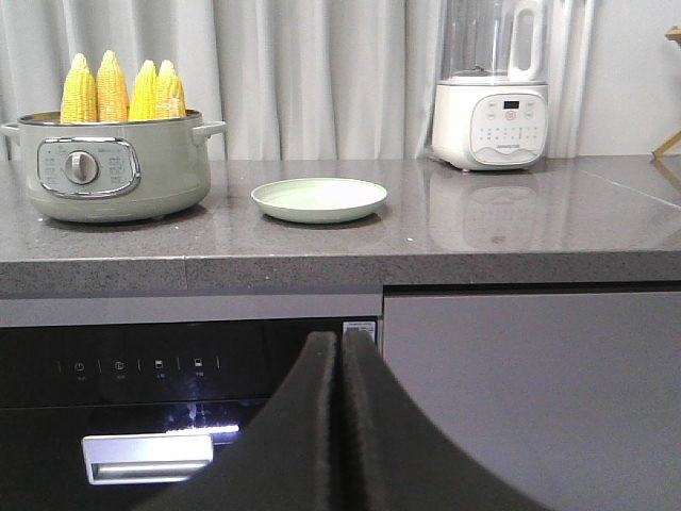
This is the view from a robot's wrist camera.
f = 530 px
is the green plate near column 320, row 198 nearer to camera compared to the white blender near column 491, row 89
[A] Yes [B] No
[A]
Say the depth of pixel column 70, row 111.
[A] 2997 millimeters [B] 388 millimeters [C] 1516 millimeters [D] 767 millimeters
[D]
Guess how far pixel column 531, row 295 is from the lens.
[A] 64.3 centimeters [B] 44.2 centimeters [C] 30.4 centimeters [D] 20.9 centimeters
[A]
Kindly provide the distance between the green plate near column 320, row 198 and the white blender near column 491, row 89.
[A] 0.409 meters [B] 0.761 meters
[A]
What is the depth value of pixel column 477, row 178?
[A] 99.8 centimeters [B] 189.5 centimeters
[A]
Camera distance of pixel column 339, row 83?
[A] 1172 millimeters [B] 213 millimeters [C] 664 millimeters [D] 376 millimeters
[A]
